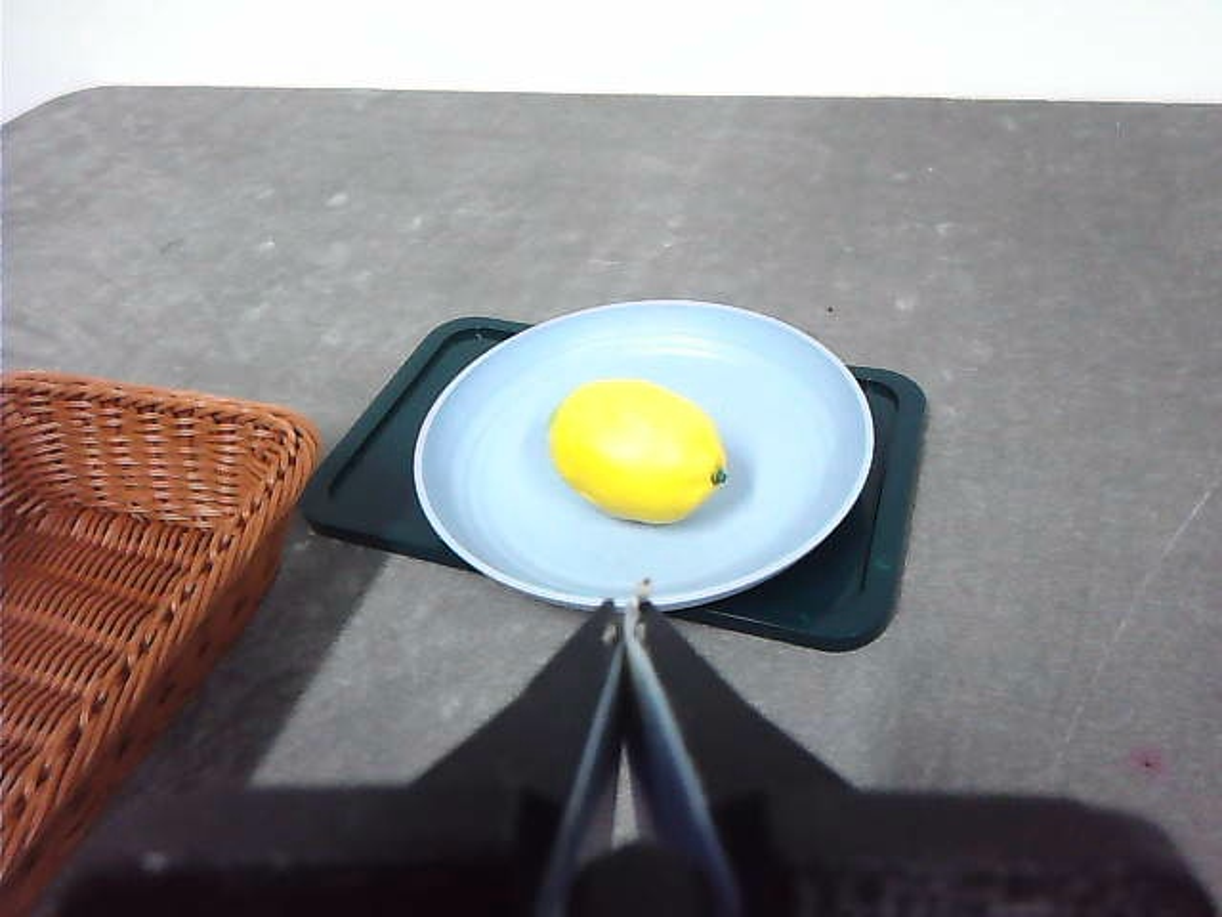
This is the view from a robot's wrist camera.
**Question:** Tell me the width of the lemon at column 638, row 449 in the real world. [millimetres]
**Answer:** roughly 69 millimetres

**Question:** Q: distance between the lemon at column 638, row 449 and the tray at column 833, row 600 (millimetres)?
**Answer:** roughly 95 millimetres

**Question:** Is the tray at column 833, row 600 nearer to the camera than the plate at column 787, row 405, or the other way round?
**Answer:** the tray

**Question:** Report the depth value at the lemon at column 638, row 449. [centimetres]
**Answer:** roughly 33.2 centimetres

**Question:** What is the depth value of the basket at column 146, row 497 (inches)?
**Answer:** roughly 15.6 inches

